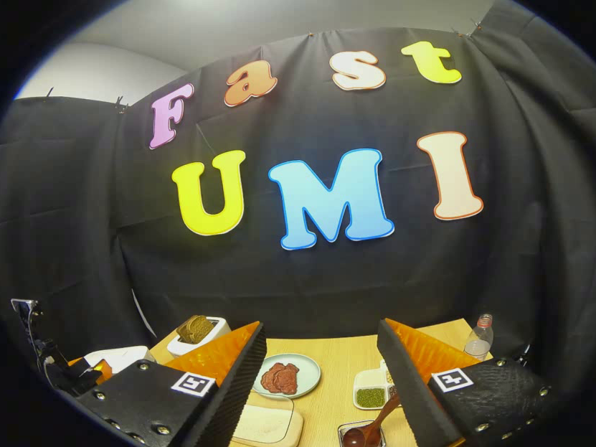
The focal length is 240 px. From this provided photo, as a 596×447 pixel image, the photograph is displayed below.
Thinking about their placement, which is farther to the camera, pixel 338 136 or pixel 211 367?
pixel 338 136

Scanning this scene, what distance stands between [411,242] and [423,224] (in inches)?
2.68

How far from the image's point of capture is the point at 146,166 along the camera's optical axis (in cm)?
80.1

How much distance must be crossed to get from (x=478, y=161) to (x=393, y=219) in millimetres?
355

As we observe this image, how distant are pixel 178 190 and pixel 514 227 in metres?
1.153

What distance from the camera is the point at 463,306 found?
0.553 metres

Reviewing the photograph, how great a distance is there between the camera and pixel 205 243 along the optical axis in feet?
2.488

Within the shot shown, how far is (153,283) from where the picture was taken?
83.1 centimetres

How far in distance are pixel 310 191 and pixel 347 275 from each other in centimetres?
29.6

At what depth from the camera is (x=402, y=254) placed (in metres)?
0.602

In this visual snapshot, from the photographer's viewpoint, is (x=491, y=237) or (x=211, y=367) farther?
(x=491, y=237)

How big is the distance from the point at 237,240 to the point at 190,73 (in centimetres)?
91.4

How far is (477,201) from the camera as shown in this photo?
1.726ft

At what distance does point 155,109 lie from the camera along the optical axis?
79.2 centimetres

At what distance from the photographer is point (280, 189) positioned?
69.0cm

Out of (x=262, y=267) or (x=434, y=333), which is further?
(x=262, y=267)

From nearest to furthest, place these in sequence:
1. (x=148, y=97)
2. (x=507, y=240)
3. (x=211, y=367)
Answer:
(x=211, y=367) < (x=507, y=240) < (x=148, y=97)

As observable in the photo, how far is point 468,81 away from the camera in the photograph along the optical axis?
0.498 m

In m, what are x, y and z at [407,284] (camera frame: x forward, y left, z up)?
(0.600, -0.319, -0.204)

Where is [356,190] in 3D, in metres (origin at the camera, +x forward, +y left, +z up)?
(0.628, -0.162, 0.106)

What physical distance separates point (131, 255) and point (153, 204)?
0.311 metres

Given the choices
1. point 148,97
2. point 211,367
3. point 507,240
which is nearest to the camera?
point 211,367

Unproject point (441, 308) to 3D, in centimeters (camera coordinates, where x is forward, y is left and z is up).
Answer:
(57.4, -44.3, -30.2)
